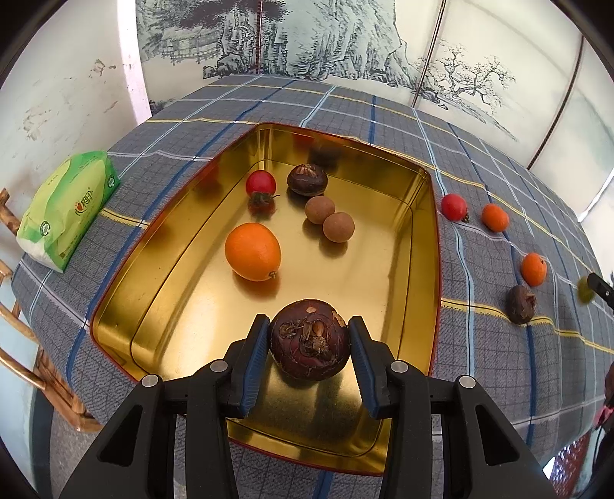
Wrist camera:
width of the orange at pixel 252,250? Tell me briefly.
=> I'd say 36 mm.
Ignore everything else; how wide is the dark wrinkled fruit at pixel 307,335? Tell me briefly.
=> That'd be about 38 mm.
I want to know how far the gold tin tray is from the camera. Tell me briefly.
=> The gold tin tray sits about 148 mm away.
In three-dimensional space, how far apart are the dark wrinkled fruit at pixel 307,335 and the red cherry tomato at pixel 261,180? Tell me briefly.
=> They're about 139 mm apart.
